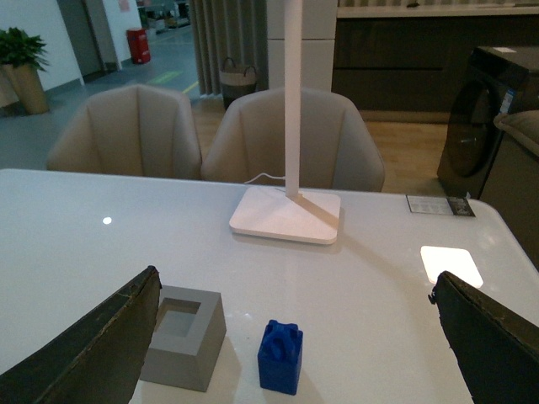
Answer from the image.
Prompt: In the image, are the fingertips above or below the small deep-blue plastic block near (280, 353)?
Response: above

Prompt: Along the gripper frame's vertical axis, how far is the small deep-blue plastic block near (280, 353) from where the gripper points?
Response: 259 millimetres down

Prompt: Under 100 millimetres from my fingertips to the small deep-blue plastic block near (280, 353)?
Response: no

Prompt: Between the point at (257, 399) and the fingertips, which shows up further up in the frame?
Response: the fingertips

